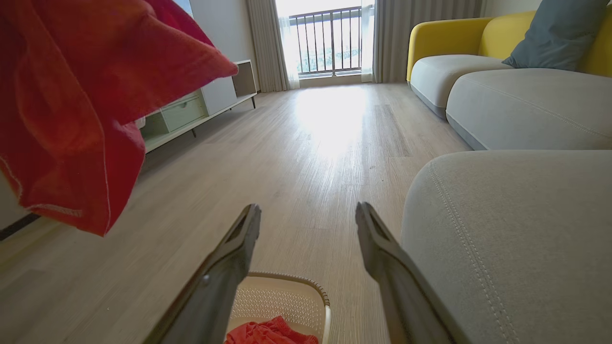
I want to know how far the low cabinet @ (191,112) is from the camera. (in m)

Close to 1.64 metres.

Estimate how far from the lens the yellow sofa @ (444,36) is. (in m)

Estimated at 2.24 metres.

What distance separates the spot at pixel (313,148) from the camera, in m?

1.47 metres, roughly.

